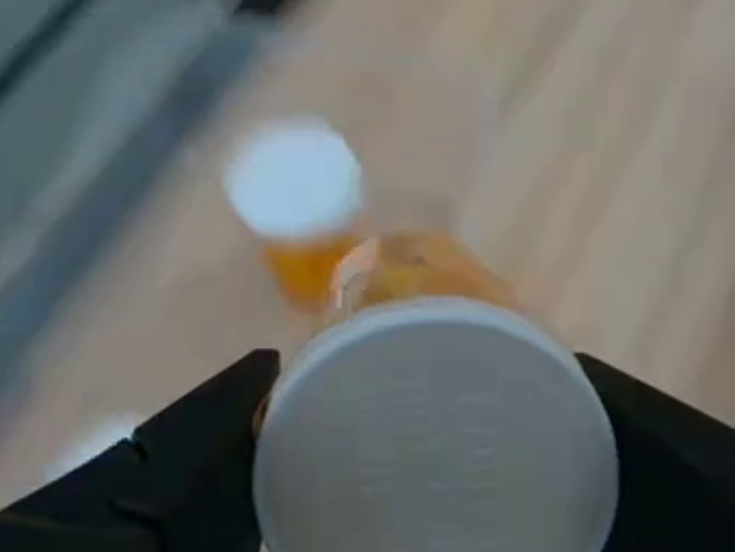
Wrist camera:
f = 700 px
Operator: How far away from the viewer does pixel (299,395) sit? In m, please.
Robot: ~0.078 meters
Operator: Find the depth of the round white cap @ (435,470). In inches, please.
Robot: ~3.1 inches
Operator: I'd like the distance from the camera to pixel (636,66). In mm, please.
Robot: ~330 millimeters
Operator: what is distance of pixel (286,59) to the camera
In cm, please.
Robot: ~34.0 centimeters
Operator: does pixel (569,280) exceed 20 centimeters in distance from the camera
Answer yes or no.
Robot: yes
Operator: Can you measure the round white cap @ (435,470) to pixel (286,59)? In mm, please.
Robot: ~294 millimeters
